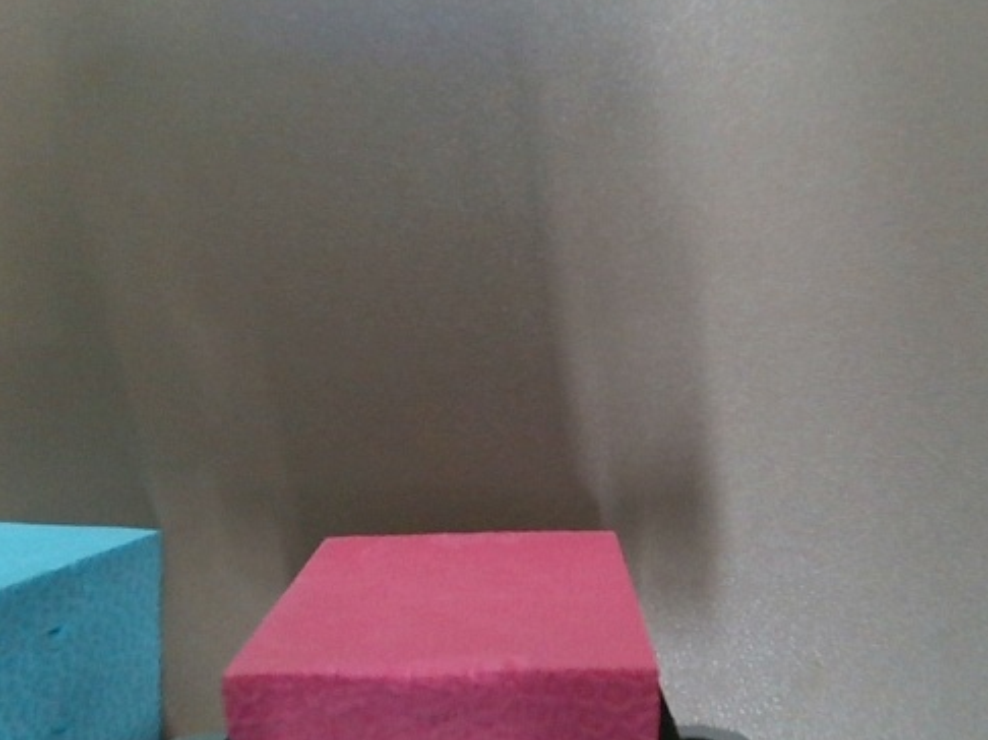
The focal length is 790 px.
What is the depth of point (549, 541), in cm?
16.0
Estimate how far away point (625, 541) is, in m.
0.176
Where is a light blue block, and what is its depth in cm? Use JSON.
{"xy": [11, 633], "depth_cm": 13.6}
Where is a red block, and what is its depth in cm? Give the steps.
Position in the image: (444, 696)
Opposite edges: (226, 705), (657, 705)
Size in the image = 657 - 226 = 431 px
Real size: about 5.8 cm
Depth = focal length * real size / size in the image = 790 * 5.8 / 431 = 10.6 cm
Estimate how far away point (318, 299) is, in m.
0.180
